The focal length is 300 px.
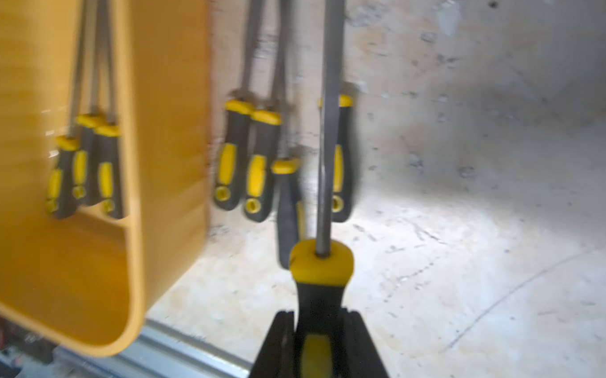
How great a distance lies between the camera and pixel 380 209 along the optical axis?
0.527 ft

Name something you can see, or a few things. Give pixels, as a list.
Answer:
- held file (329, 84)

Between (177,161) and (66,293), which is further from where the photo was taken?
(66,293)

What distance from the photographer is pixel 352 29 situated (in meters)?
0.139

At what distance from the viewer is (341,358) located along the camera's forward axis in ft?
0.278

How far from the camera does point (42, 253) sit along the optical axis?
0.694ft

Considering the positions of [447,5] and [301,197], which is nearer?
[447,5]

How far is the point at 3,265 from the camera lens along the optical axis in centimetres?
19.8

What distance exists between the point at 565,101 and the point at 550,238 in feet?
0.191

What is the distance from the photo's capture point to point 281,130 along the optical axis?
0.161m

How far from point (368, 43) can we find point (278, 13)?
0.049m

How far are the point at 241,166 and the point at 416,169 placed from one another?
93mm

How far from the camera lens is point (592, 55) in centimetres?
11.5

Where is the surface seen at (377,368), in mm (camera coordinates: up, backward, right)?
(-38, -73, 17)

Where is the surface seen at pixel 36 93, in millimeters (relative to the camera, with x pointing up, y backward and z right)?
(63, -205, -187)

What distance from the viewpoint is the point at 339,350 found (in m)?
0.087

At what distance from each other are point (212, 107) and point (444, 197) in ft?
0.445
